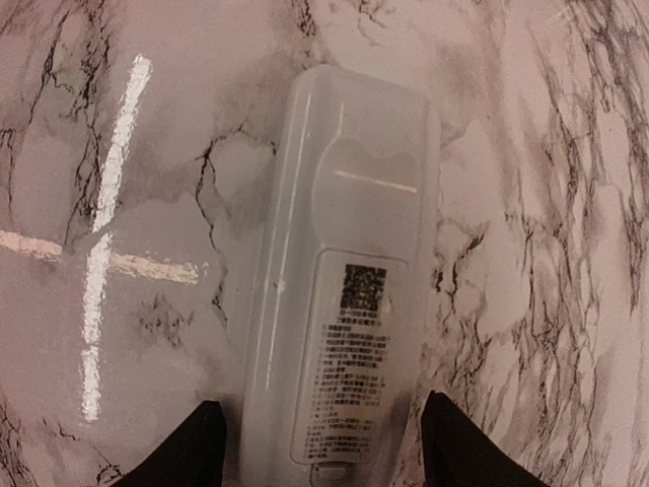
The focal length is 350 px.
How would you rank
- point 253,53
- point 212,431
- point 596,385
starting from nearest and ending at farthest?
point 212,431
point 253,53
point 596,385

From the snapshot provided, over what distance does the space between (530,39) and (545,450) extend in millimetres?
208

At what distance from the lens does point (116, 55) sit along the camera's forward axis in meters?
0.10

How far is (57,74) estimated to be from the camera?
0.09 meters

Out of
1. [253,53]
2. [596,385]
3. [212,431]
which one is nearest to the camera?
[212,431]

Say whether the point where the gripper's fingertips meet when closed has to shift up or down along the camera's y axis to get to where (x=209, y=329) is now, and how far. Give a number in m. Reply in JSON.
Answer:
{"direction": "up", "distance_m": 0.026}

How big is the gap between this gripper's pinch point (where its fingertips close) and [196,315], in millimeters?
48

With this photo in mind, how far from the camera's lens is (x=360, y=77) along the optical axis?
9.4 cm

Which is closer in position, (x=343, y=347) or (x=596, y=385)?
(x=343, y=347)

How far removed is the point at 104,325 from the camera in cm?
9.0

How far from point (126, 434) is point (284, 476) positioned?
5.3 centimetres

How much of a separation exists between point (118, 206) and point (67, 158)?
0.084 ft

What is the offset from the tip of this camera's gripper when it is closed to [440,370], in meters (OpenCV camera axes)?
(0.041, -0.006, 0.018)

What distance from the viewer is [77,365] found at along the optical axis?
86 mm

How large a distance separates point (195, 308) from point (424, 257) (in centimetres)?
6.7

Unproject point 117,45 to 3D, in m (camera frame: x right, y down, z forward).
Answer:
(-0.070, -0.068, 0.095)

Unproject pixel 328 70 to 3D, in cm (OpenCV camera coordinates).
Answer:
(0.3, -4.9, 9.3)

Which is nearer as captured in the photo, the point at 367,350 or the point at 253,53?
the point at 367,350

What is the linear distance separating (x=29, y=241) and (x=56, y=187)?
20 millimetres

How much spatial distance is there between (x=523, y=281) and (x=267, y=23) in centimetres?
13.8

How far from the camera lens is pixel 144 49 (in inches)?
3.83

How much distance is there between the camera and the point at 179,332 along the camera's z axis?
95 millimetres

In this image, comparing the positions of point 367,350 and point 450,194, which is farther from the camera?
point 450,194

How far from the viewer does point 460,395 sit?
11.4cm

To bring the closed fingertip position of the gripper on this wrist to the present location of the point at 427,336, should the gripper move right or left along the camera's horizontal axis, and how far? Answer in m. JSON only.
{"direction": "right", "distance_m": 0.035}

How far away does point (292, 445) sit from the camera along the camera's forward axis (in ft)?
0.26

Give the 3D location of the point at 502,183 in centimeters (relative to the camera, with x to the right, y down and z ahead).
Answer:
(7.3, -2.3, 12.4)
